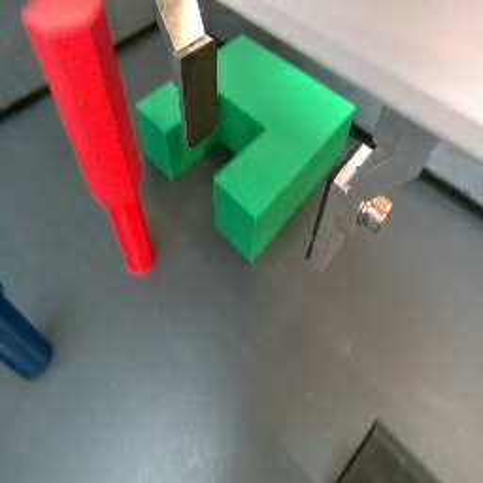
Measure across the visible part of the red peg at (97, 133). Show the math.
True size ≈ 2.1 cm
Endpoints: (71, 143), (129, 121)
Size in pixels = √((129 - 71)² + (143 - 121)²) = 62 px
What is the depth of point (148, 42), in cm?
27.5
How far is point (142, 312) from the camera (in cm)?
15.3
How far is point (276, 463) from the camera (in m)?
0.124
